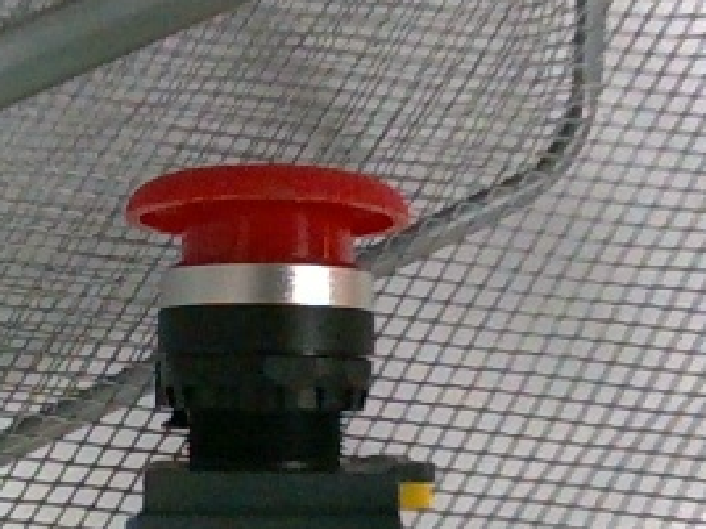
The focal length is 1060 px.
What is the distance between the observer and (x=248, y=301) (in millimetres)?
126

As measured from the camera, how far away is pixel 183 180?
0.438 feet

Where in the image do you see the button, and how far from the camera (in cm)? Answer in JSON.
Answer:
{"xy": [259, 527], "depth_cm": 12.1}

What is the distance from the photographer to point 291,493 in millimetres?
123

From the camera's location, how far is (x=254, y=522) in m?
0.121

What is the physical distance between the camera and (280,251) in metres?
0.130

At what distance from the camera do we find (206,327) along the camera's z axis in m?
0.126

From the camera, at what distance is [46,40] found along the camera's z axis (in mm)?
113

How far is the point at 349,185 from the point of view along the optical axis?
136 millimetres
